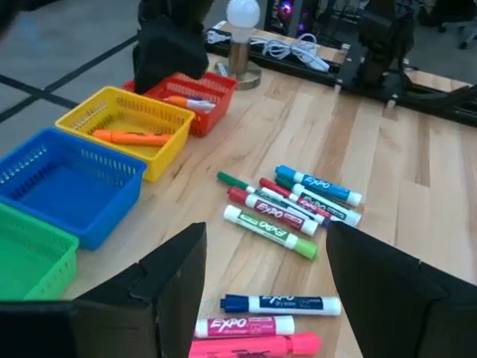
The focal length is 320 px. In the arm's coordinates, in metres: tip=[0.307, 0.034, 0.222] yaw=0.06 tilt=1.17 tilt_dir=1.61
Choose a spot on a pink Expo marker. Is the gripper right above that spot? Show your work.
Pink Expo marker: pixel (241, 327)
Going straight down, the gripper lands: below the image
Offset right in the image ~ 0.002 m
Offset up in the image ~ 0.059 m
Image right, in the arm's axes = (cos(yaw), sin(yaw)) = (cos(0.06), sin(0.06)) = (0.998, 0.060)
Image up, in the arm's axes = (-sin(yaw), cos(yaw)) = (-0.060, 0.998)
Move = offset right * image right + offset up * image up = 0.002 * (0.998, 0.060) + 0.059 * (-0.060, 0.998) = (-0.002, 0.059) m
New position = tip + move = (0.307, 0.034) + (-0.002, 0.059) = (0.305, 0.093) m
Length of the move = sqrt((-0.002)**2 + 0.059**2) = 0.059 m
Lined up (within 0.02 m)? 0.059 >= 0.02, so no
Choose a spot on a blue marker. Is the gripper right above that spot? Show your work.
Blue marker: pixel (314, 184)
Going straight down, the gripper lands: below the image
Offset right in the image ~ 0.099 m
Offset up in the image ~ 0.252 m
Image right, in the arm's axes = (cos(yaw), sin(yaw)) = (cos(0.06), sin(0.06)) = (0.998, 0.060)
Image up, in the arm's axes = (-sin(yaw), cos(yaw)) = (-0.060, 0.998)
Move = offset right * image right + offset up * image up = 0.099 * (0.998, 0.060) + 0.252 * (-0.060, 0.998) = (0.084, 0.257) m
New position = tip + move = (0.307, 0.034) + (0.084, 0.257) = (0.391, 0.291) m
Length of the move = sqrt(0.084**2 + 0.257**2) = 0.270 m
Lined up (within 0.02 m)? 0.270 >= 0.02, so no
